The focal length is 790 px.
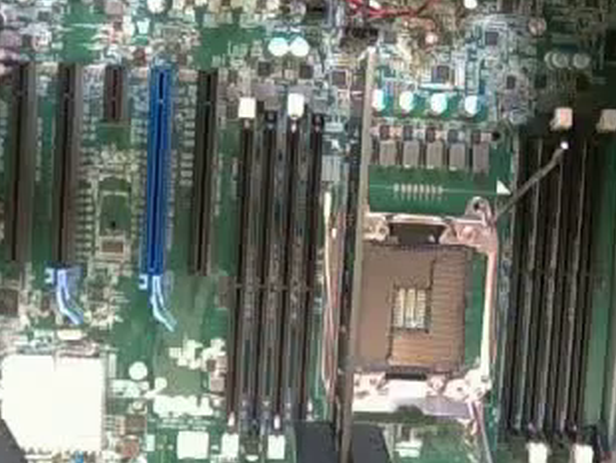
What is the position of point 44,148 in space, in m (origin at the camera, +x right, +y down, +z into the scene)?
(-0.116, -0.037, 0.340)

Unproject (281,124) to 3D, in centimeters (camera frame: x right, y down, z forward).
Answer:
(-1.2, -4.7, 34.3)

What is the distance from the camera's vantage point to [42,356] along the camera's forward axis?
34.3cm

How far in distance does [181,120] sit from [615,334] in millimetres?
217

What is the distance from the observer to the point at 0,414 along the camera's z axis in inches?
13.62

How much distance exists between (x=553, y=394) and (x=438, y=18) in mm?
176

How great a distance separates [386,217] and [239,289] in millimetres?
72

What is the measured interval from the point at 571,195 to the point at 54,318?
23.8 cm

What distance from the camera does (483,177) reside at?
353 mm

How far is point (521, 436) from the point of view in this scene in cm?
35.1

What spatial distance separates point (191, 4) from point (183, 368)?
162 mm

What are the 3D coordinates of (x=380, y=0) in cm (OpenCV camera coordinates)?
(3.2, -10.2, 34.6)

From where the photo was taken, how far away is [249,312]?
34.9 cm

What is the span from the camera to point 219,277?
0.349m

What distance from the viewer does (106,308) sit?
13.66 inches

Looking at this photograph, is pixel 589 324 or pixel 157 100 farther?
pixel 589 324

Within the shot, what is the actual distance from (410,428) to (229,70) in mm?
179

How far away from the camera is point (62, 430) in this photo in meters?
0.345

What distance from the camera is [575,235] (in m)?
0.357
